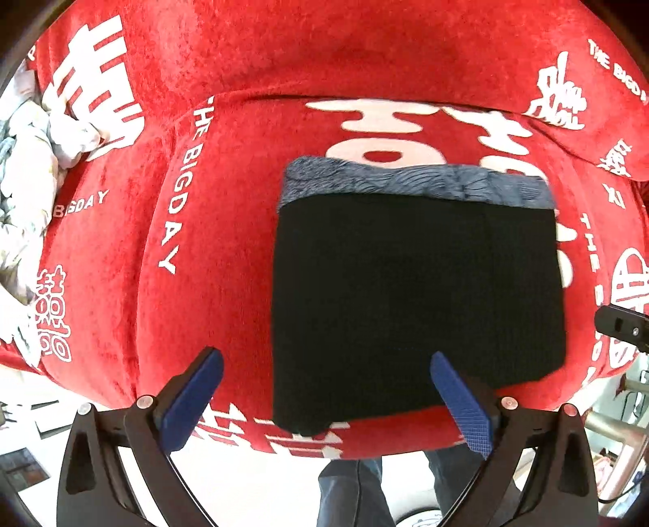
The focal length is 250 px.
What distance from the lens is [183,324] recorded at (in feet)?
0.774

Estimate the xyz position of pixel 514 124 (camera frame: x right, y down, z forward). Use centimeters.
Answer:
(31.0, -24.7, 26.2)

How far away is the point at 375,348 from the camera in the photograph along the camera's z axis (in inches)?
6.23

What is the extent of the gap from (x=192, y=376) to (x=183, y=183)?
286 mm

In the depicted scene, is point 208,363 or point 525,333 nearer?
point 208,363

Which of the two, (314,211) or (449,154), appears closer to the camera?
(314,211)

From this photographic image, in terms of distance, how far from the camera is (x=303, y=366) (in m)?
0.160

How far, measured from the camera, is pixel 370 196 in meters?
0.163

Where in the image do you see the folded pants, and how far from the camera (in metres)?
(414, 292), 0.160 metres

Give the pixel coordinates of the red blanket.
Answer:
(227, 61)

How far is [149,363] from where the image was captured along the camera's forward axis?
24.2cm

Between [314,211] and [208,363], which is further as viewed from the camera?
[314,211]

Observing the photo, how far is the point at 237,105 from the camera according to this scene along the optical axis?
295mm

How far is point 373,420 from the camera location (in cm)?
21.7

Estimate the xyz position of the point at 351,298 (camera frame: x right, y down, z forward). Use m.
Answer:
(0.017, 0.015, 0.161)

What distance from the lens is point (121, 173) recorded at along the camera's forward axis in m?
0.294

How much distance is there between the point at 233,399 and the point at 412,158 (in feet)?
1.088

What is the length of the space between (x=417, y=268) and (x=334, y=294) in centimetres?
5.9

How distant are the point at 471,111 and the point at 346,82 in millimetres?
196
